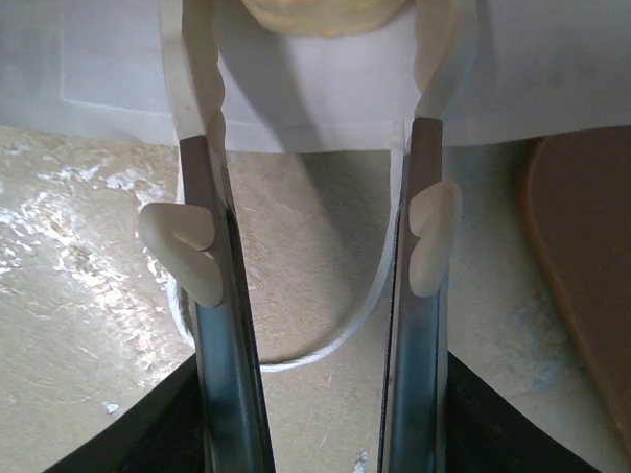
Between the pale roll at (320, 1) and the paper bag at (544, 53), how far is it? 3.6 inches
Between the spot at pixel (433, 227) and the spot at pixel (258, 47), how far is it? 4.1 inches
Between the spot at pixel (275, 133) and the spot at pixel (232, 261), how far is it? 3.3 inches
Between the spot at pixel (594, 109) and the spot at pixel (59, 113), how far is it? 8.0 inches
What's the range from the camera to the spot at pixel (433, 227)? 3.0 inches
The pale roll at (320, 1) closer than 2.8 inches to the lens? nope
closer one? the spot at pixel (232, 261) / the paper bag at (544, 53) the spot at pixel (232, 261)
